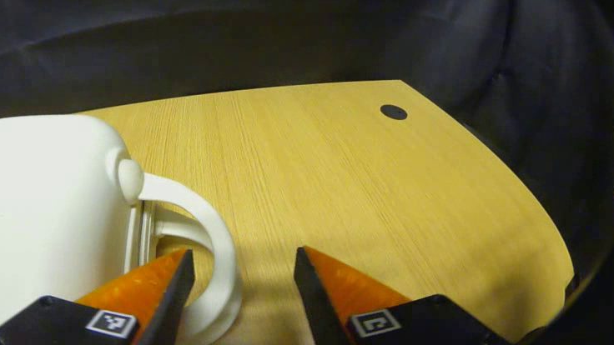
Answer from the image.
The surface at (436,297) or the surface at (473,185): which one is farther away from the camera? surface at (473,185)
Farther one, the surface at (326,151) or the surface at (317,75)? surface at (317,75)
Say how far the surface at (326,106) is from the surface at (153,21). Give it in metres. 0.347
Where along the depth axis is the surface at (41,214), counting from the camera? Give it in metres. 0.087
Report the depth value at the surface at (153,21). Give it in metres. 0.298
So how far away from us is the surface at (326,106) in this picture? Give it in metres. 0.467
